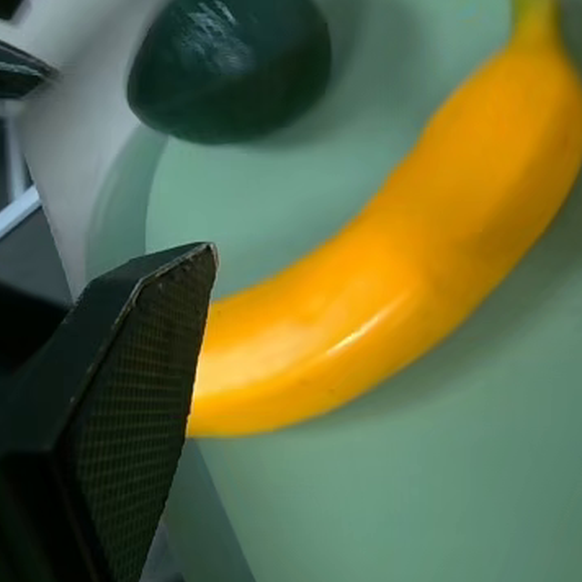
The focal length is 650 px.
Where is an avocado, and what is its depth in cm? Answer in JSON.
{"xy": [231, 66], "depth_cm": 19.4}
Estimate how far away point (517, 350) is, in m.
0.155
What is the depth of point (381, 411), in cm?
16.6
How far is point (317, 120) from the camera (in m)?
0.212
